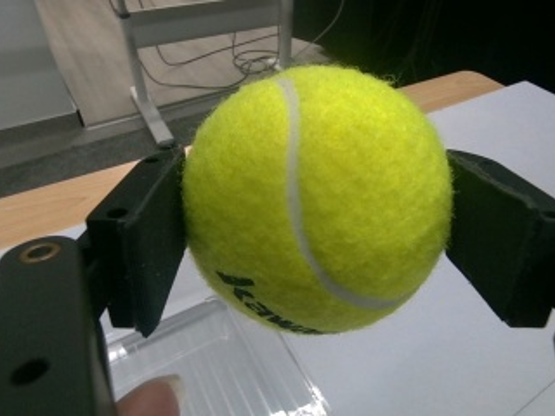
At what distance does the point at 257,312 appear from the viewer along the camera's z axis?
0.097 metres

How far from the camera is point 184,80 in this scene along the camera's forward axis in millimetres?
2047

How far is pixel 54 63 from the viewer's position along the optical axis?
1494 millimetres

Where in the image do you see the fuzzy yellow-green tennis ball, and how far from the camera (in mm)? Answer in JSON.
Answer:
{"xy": [316, 195], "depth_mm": 80}

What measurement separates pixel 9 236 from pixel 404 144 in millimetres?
395

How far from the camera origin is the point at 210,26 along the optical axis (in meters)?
1.597

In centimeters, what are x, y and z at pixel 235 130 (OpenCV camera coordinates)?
(-1.0, -1.8, 8.7)

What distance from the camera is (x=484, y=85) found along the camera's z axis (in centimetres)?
62.1

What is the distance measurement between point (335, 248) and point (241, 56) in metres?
2.434

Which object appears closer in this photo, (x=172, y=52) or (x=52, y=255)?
(x=52, y=255)

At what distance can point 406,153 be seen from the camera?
8.4 cm

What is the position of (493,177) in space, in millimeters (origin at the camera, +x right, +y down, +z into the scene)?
(52, -7, 88)

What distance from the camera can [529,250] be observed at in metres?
0.075

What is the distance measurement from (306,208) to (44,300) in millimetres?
50

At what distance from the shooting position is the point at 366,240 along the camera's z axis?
0.081 m

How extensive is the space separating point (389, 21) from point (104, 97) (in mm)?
1391

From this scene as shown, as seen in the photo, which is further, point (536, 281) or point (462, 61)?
point (462, 61)

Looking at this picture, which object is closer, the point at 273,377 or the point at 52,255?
the point at 52,255
